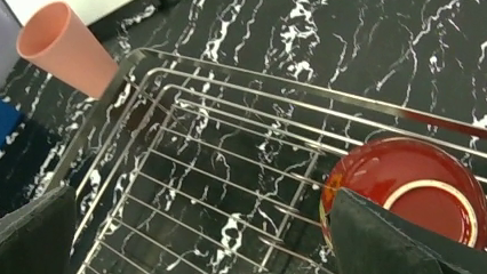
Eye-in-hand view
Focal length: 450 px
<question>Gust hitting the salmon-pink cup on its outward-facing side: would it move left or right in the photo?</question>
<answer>right</answer>
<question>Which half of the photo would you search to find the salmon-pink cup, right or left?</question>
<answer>left</answer>
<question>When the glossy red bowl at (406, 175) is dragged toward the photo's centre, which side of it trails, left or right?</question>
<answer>right</answer>
